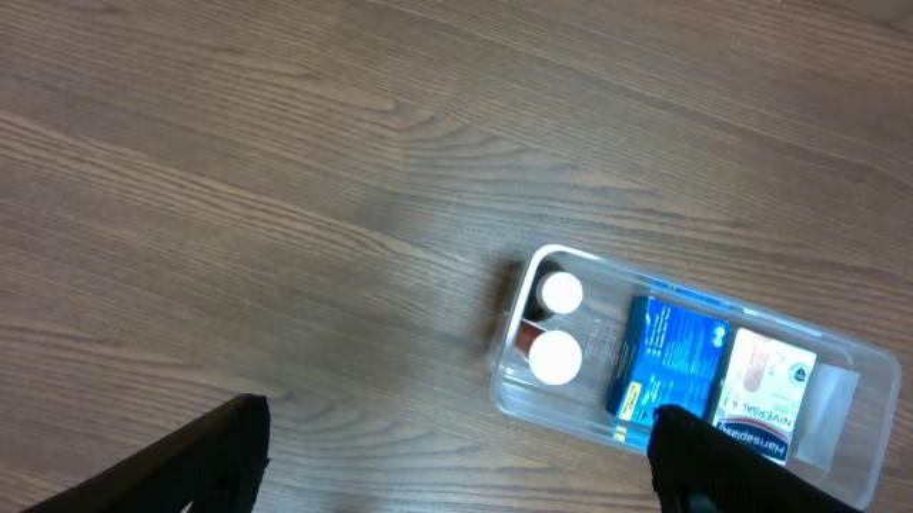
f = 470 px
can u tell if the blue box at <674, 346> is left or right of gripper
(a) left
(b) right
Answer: (b) right
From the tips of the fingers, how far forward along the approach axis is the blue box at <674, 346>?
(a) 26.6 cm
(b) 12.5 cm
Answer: (a) 26.6 cm
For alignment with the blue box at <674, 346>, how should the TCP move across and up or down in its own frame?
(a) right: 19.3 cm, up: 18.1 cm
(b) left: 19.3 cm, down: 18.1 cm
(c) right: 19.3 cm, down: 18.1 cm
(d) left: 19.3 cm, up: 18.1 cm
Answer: (c) right: 19.3 cm, down: 18.1 cm
